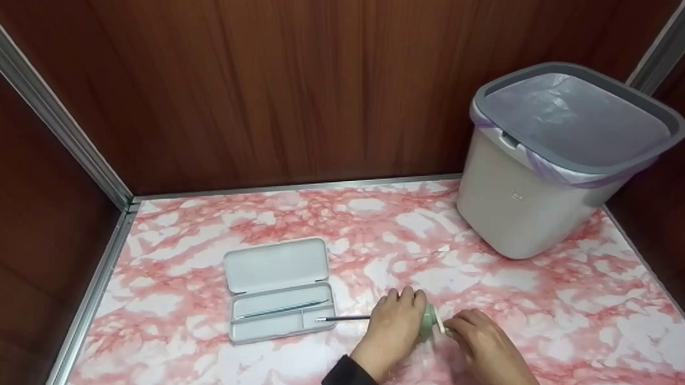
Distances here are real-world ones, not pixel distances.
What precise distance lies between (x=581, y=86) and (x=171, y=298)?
88.8 centimetres

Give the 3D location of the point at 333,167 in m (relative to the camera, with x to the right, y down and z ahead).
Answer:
(-0.024, -0.065, 0.863)

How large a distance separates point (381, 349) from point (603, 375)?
0.393 metres

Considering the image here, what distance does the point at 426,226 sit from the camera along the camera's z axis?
0.776 metres

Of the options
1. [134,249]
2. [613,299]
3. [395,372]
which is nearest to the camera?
[395,372]

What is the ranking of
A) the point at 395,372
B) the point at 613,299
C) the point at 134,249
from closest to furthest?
the point at 395,372
the point at 613,299
the point at 134,249

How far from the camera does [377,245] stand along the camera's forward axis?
74.8 cm

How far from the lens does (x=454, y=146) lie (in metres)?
0.846

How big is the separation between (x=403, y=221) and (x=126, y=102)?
25.35 inches

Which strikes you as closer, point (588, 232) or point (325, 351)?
point (325, 351)

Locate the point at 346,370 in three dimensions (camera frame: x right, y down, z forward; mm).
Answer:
(5, 244, 467)

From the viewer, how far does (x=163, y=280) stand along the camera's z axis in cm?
69.7

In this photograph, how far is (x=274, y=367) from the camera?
591 millimetres

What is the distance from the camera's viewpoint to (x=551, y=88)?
66.9 cm

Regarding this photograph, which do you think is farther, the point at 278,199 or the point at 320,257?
the point at 278,199

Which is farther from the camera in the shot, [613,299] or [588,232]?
[588,232]

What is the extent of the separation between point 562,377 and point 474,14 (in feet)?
2.065

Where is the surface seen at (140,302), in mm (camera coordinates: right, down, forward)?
(-412, 224, 670)

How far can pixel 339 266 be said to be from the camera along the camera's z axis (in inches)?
28.08

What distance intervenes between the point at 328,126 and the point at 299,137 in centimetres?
7.4

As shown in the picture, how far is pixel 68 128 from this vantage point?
2.222 ft

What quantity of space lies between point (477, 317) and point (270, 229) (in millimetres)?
460

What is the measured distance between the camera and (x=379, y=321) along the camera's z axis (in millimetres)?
530
